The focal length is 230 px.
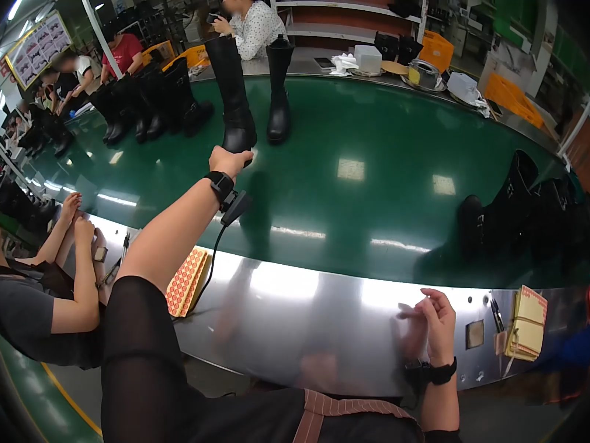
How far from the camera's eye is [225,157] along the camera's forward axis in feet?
1.28

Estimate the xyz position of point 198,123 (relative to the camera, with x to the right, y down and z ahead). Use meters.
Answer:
(-0.364, -0.373, 0.743)

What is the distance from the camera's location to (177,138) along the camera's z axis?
29.88 inches

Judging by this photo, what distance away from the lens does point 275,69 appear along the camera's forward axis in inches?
21.17

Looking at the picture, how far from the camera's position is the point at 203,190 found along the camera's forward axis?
331 mm

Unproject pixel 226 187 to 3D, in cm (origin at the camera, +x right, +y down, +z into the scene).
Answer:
(-11.7, -5.8, 36.9)

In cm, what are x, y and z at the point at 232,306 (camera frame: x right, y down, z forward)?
(-15.9, 21.6, 53.4)

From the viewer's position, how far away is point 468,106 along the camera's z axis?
29.69 inches

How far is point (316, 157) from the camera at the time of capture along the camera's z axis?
1.75 metres

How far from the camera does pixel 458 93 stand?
0.74m

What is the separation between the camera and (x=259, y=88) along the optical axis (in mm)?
1219

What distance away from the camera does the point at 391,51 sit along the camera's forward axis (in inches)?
32.40
